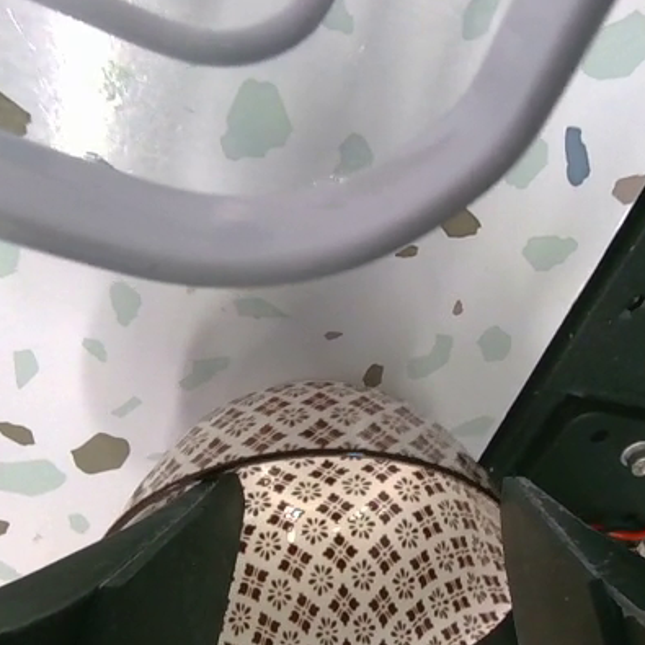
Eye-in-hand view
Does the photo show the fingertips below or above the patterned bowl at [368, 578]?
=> above
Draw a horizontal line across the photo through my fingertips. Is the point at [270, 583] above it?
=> no
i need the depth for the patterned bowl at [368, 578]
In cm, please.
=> 22.2
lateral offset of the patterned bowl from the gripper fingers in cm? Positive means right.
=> -0.5
